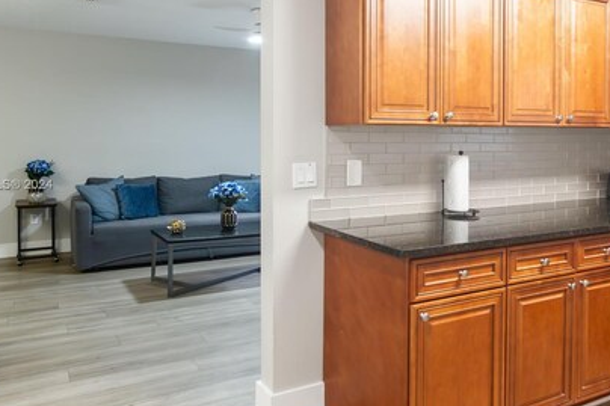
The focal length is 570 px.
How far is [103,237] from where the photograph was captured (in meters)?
5.80

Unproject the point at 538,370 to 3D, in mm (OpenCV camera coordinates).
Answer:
(998, 715, 2399)

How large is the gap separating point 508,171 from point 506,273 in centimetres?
114

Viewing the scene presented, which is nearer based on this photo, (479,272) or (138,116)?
(479,272)

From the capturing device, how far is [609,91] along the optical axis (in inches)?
119

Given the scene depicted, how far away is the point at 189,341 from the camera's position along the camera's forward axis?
12.5 ft

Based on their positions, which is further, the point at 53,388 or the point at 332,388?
the point at 53,388

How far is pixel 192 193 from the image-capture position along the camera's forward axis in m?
6.84

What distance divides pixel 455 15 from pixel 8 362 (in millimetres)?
3174

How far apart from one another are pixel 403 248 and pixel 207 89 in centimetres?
580

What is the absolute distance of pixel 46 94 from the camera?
6.59m

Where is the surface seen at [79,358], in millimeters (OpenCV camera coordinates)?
(-1351, 933, 3567)

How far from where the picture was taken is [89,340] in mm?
3887

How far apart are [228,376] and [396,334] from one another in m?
1.44

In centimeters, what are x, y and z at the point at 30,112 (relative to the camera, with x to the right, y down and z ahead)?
(-304, -101, 654)

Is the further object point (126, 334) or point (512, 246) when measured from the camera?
point (126, 334)

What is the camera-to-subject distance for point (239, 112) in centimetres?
759

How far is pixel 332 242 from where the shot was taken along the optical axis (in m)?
2.60

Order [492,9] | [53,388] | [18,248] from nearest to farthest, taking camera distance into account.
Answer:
[492,9], [53,388], [18,248]

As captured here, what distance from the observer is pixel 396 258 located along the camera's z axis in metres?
2.09

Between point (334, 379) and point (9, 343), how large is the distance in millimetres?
2377

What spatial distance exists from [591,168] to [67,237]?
562 centimetres

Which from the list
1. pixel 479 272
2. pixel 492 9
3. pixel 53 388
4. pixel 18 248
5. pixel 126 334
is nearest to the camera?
pixel 479 272
